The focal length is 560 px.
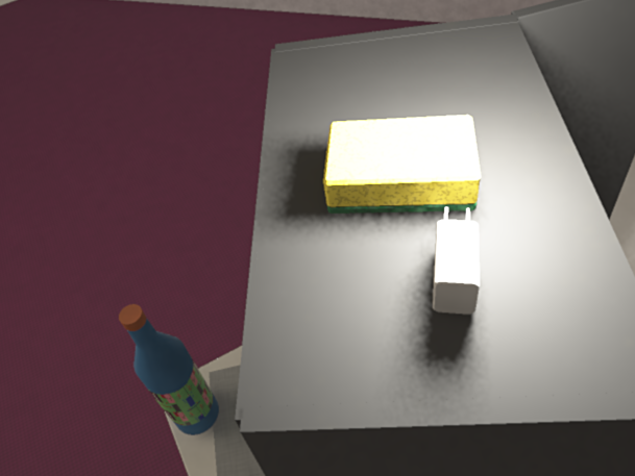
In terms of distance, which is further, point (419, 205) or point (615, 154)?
point (615, 154)

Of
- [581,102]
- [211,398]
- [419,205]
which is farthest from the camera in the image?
[211,398]

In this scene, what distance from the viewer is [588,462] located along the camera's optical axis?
0.322 m

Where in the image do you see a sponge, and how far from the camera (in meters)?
(401, 166), 0.366 meters

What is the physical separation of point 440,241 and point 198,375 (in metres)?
0.608

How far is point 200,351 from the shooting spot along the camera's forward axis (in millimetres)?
1996

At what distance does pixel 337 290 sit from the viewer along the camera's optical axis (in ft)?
1.135

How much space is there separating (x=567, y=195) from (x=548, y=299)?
0.280 ft

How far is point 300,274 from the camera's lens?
1.171ft

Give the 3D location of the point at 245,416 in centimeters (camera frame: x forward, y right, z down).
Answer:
(29.9, -3.9, 9.5)

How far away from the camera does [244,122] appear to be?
9.320 ft

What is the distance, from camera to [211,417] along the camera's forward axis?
0.900m

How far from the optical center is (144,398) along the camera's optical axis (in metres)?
1.901

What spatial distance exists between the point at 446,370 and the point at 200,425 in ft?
2.226

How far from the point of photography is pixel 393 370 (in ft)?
1.008

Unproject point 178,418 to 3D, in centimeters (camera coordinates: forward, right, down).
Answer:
(85.7, -21.3, 27.7)

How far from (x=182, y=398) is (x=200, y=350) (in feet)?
3.984

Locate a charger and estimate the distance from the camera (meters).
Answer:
(456, 266), 0.310 meters

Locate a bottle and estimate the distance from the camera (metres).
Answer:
[170,374], 0.768 metres

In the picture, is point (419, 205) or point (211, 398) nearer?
point (419, 205)
